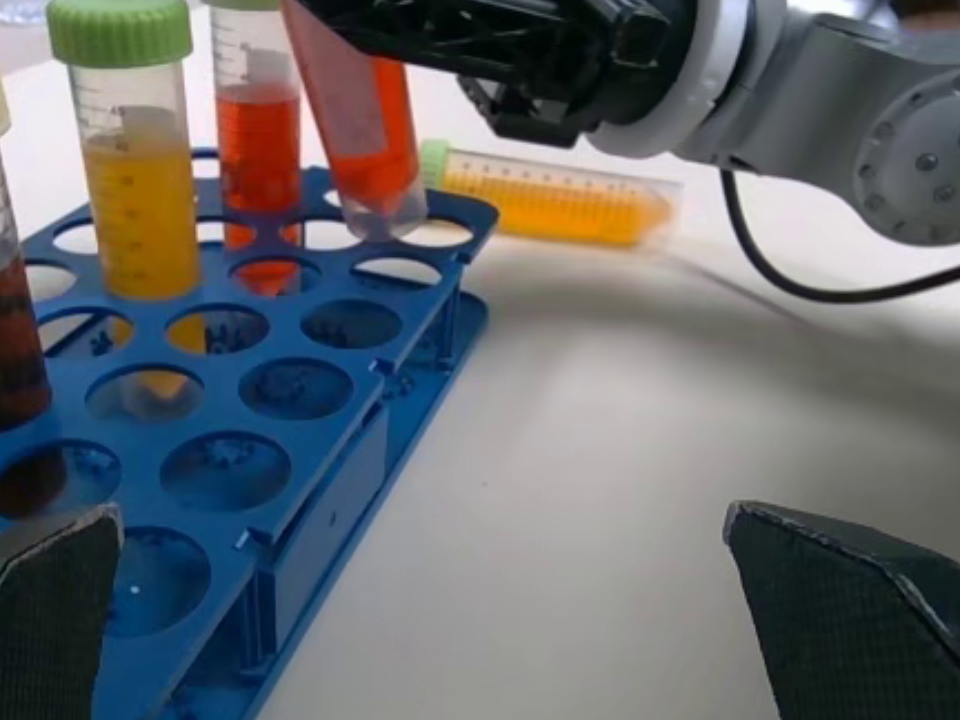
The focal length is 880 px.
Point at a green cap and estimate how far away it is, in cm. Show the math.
Pixel: (103, 27)
Endpoints: (50, 28), (190, 28)
Size in the image = 190 − 50 = 140 px
Physical size ≈ 3.4 cm
Depth = focal length × physical size / size in the image = 880 × 3.4 / 140 = 21.4 cm
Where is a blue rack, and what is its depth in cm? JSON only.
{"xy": [250, 483], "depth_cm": 19.4}
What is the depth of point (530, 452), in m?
0.267
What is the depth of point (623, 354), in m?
0.312
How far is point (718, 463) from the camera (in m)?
0.264
